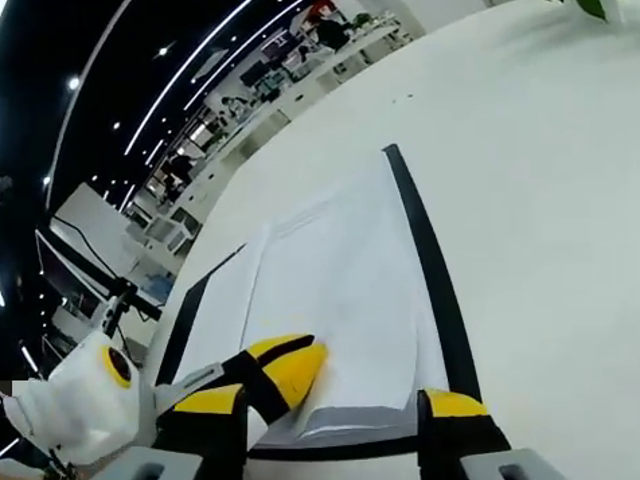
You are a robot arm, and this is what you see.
The z-distance from the camera to the point at x=382, y=319 is 170 mm.
The z-distance from the camera to the point at x=116, y=441 is 83 mm.
The z-distance from the camera to the point at x=503, y=78 is 270 mm.
The z-distance from the camera to the point at x=187, y=297 is 528 mm.
The z-distance from the camera to the point at x=398, y=188 is 262 mm.
The z-distance from the camera to the point at x=404, y=100 is 421 mm.
